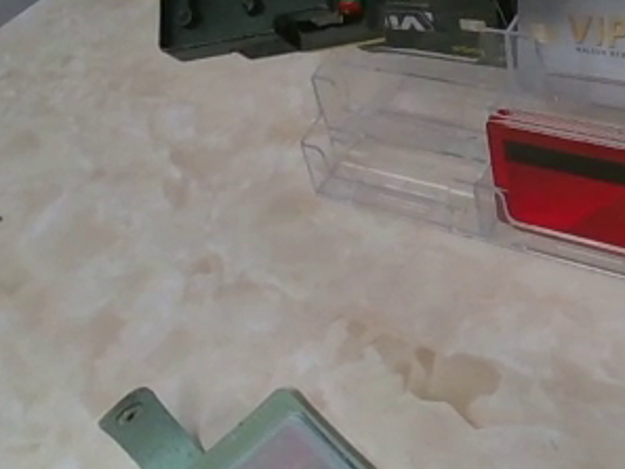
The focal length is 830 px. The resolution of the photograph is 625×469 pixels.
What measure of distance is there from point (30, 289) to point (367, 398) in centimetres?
20.9

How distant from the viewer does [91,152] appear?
0.521 metres

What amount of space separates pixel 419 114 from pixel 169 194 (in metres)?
0.144

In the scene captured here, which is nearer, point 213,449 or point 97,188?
point 213,449

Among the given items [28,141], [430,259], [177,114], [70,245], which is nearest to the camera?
[430,259]

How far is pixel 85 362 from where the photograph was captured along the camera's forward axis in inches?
15.93

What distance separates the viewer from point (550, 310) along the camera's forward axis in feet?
1.081

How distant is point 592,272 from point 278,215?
0.163 m

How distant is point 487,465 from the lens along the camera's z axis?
0.297m

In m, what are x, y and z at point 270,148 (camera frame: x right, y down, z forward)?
(-0.022, -0.048, 0.465)

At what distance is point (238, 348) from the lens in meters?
0.378

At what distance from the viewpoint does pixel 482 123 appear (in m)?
0.415

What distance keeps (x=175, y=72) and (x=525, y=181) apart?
286 millimetres

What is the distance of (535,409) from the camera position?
304 mm

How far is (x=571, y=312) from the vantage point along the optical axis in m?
0.325

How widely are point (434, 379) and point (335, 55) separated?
23.7 centimetres

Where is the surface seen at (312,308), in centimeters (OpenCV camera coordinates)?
(0.1, 3.3, 37.7)

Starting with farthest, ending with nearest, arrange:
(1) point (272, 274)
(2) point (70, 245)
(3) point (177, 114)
(3) point (177, 114) → (2) point (70, 245) → (1) point (272, 274)

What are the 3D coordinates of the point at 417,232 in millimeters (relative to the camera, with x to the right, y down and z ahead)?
(50, -1, 384)

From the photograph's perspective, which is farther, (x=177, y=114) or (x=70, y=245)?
(x=177, y=114)

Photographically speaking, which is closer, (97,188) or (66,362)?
(66,362)

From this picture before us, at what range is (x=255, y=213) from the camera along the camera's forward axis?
0.433 metres

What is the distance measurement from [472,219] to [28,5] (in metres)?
0.527
